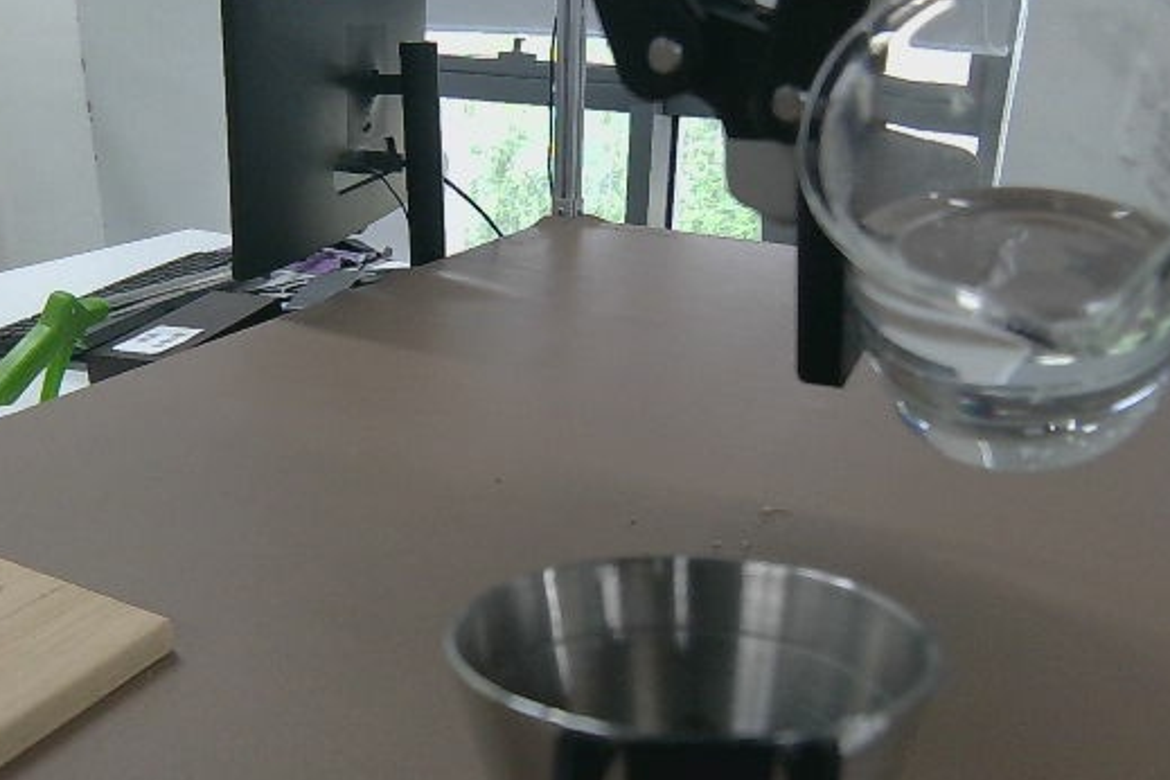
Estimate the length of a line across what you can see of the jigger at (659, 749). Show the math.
Real span ≈ 3.9 cm
Opposite edges: (481, 749), (902, 749)
Span in pixels = 902 − 481 = 421 px
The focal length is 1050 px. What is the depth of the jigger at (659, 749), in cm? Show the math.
Distance from the camera = focal length × real span ÷ span in pixels = 1050 × 3.9 ÷ 421 = 9.7 cm
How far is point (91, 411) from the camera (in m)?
0.73
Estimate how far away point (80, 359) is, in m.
1.00
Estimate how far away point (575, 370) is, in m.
0.85
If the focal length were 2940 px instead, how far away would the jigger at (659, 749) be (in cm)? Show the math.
Distance from the camera = focal length × real span ÷ span in pixels = 2940 × 3.9 ÷ 421 = 27.2 cm
